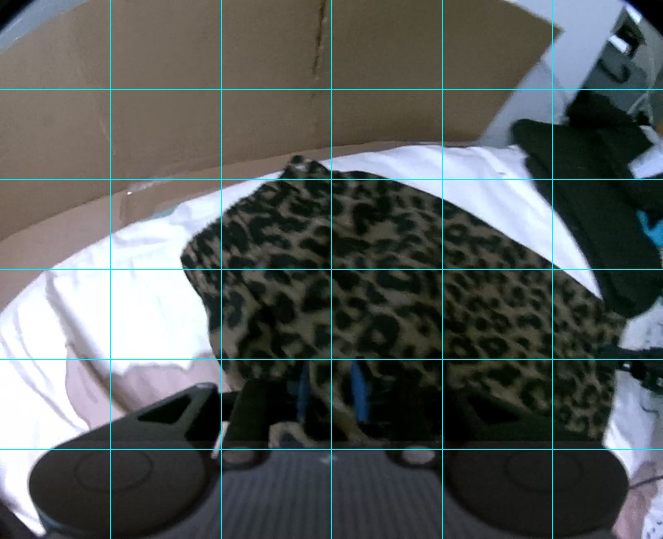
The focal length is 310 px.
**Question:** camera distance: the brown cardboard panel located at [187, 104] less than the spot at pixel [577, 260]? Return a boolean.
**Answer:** True

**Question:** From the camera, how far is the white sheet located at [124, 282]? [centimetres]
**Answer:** About 21.8cm.

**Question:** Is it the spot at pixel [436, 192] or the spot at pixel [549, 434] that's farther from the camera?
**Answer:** The spot at pixel [436, 192].

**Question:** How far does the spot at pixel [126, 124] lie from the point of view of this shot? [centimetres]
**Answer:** About 21.1cm.

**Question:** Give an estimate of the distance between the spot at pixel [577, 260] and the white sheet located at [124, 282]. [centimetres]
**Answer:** About 46.1cm.

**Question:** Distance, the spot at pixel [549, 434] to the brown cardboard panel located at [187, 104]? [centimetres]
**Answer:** About 31.5cm.

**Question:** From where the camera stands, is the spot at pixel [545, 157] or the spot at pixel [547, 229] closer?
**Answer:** The spot at pixel [547, 229].

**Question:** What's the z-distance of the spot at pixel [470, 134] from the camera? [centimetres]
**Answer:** About 36.3cm.

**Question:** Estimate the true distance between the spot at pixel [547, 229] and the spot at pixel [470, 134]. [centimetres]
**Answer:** About 17.5cm.

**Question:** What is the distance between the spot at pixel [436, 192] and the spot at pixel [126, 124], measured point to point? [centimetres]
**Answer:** About 30.7cm.

